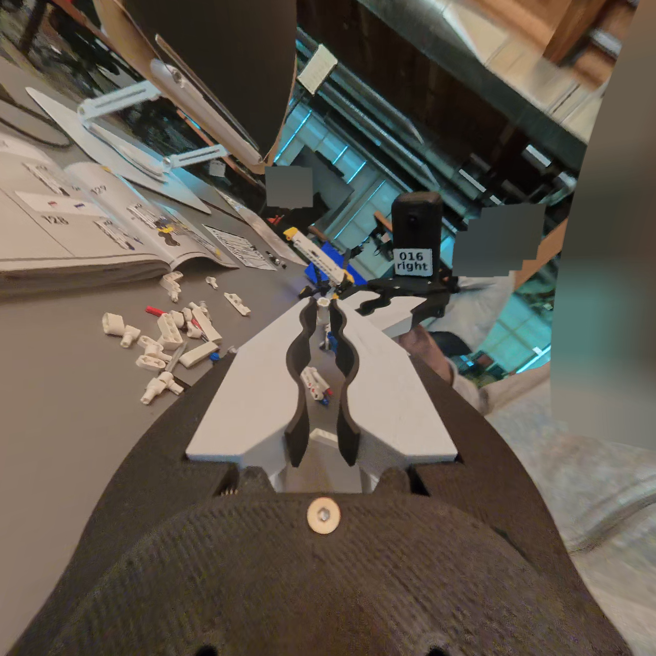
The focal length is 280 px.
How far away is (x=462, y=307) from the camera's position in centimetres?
207.9

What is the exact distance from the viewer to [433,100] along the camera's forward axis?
12.647 feet

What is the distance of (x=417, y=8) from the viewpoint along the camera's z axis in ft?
7.488

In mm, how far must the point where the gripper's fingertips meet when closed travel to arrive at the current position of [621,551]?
253

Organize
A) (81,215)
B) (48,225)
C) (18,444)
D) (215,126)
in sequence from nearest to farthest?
1. (18,444)
2. (48,225)
3. (81,215)
4. (215,126)

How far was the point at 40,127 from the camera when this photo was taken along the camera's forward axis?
30.4 cm

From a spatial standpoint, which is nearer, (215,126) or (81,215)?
(81,215)

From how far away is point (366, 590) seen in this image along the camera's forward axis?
0.042 metres

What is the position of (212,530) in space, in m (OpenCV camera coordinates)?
(-0.020, 0.035, 0.048)

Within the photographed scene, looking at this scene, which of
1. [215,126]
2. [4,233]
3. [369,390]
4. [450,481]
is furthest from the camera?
[215,126]

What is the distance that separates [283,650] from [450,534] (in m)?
0.030

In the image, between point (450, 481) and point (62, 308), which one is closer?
point (450, 481)

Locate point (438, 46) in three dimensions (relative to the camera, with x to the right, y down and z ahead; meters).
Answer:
(0.964, -2.451, 2.401)

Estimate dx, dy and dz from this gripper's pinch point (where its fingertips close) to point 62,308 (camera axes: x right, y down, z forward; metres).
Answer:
(-0.153, 0.003, 0.006)

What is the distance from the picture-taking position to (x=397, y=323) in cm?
19.2

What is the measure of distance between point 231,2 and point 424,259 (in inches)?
16.45

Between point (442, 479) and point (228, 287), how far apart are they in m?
0.333

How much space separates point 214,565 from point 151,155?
70.6cm

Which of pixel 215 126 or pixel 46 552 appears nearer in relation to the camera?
pixel 46 552

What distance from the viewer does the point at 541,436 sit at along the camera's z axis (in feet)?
0.877

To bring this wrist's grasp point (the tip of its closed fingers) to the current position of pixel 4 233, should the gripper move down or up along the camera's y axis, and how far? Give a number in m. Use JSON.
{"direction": "up", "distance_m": 0.036}

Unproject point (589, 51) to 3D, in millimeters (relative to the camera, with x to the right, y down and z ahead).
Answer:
(2246, -2375, 2360)

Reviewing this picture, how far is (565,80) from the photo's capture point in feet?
6.814

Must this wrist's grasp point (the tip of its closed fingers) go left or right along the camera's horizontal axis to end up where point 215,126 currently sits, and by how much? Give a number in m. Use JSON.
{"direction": "left", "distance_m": 0.160}

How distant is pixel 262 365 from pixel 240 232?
1.957ft

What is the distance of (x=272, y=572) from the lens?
0.043 meters

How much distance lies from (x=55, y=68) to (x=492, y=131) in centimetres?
518.7
